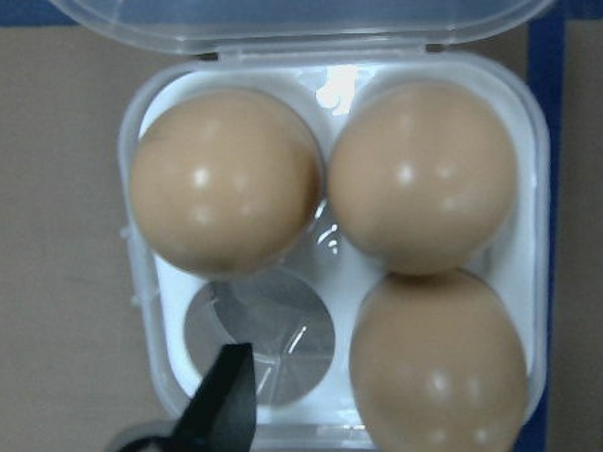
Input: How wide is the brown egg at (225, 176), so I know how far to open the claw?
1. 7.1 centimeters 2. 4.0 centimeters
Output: 2. 4.0 centimeters
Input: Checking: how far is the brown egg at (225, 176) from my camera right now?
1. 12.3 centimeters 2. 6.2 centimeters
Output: 1. 12.3 centimeters
